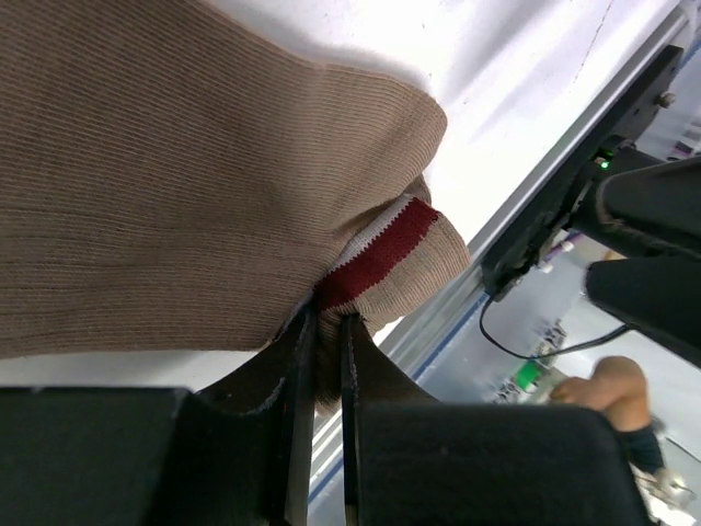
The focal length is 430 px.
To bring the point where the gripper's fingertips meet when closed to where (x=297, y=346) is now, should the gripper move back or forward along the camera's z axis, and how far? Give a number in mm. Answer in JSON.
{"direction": "back", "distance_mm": 46}

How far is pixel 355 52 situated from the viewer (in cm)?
10.9

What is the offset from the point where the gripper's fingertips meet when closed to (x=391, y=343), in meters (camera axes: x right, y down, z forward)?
(0.030, 0.026, 0.094)

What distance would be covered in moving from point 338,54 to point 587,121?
0.704 ft

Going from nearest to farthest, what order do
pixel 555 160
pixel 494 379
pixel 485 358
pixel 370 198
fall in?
pixel 370 198 < pixel 555 160 < pixel 485 358 < pixel 494 379

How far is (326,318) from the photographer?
0.429ft

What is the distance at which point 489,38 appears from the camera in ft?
0.473

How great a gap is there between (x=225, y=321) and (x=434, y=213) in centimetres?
7.3

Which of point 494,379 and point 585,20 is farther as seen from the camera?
point 494,379

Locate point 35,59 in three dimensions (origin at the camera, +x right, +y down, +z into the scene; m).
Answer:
(-0.046, -0.030, 0.062)

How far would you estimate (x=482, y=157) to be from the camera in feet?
0.627

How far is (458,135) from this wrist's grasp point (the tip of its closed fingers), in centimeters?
8.6

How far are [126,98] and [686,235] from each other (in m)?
0.111

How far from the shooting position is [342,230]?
0.439 feet

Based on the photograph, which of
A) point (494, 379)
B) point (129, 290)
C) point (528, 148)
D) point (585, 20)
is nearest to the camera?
point (129, 290)

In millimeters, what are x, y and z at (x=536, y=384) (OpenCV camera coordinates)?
(352, 222, 800)

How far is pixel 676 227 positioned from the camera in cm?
8.9

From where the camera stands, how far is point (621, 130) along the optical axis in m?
0.283

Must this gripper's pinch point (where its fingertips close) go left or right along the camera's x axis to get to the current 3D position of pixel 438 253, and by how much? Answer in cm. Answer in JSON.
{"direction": "right", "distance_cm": 3.5}

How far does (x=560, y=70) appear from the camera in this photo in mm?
196

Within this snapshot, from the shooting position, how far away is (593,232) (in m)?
0.280

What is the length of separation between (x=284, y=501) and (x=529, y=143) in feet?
0.687

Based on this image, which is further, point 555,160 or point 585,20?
point 555,160

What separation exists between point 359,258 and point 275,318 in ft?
0.110

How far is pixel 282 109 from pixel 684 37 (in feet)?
1.108

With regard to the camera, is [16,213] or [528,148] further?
[528,148]

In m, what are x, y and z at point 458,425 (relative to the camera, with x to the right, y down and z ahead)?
(0.008, 0.012, 0.032)
